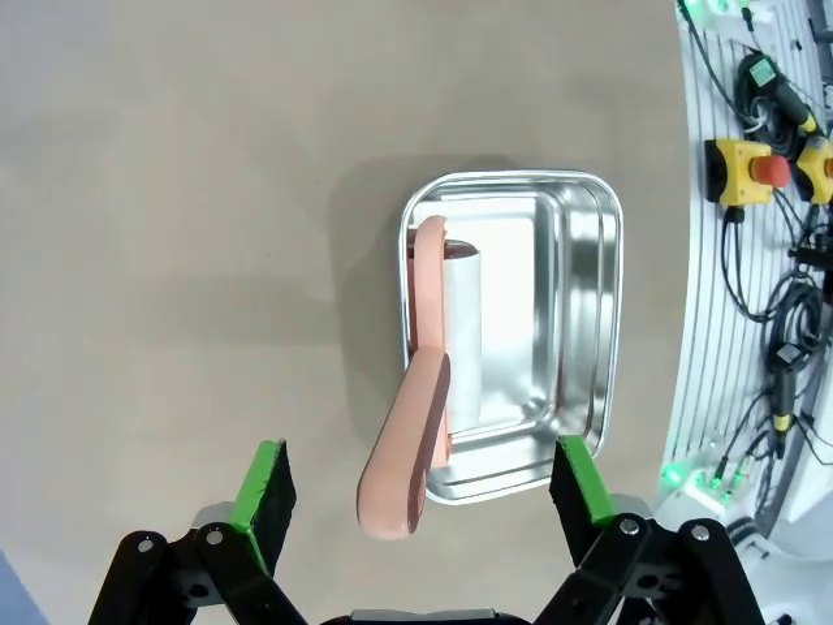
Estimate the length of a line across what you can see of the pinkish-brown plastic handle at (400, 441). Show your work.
Real span ≈ 1.9 cm
Opposite edges: (379, 437), (433, 449)
Apparent span = √((433 - 379)² + (449 - 437)²) = 55 px
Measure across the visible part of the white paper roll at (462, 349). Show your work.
Real span ≈ 10.4 cm
Opposite edges: (462, 242), (462, 430)
Apparent span = 430 - 242 = 188 px
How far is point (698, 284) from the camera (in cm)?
52.9
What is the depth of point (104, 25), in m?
0.195
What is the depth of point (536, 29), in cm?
25.9
